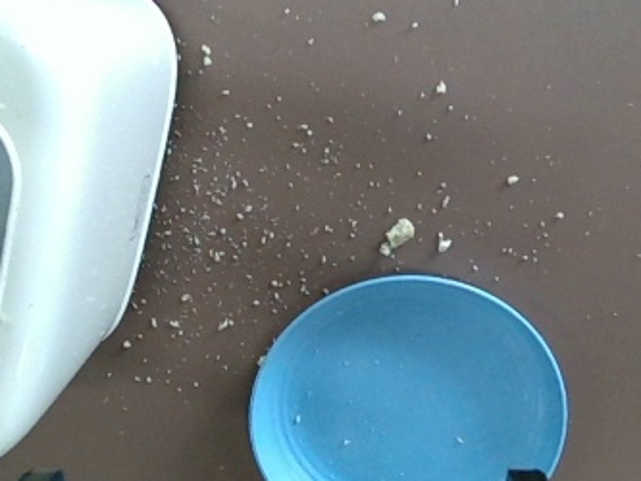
How far does the camera sit from the toaster seen at (x=62, y=160)? Answer in inches. No need to be exact. Just the number. 11
Estimate the distance between the camera and the spot at (x=482, y=66). Answer in inches. No need to be exact. Just the number. 17
Distance of the spot at (x=330, y=328) from camera < 8 inches? (yes/no) No.
Give me the depth of the spot at (x=570, y=299). Answer in inches. No need to be exact. Just the number. 18
The spot at (x=586, y=218) is how far from the camera? Answer in inches. No need to be exact. Just the number. 18
In this picture, how far from the camera is the spot at (x=387, y=318)? Answer in inches. No need to be exact. Just the number. 18
What distance is the spot at (x=514, y=335) from the camera at? Answer in inches. No need to be exact. Just the number. 18
